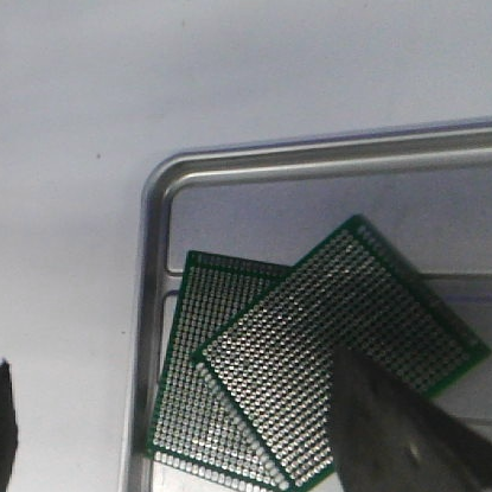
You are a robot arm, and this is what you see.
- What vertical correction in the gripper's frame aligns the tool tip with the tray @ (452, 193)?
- Up: 0.9 in
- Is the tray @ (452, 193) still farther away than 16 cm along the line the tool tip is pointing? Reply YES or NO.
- NO
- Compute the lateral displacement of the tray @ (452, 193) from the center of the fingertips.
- Right: 3.5 in
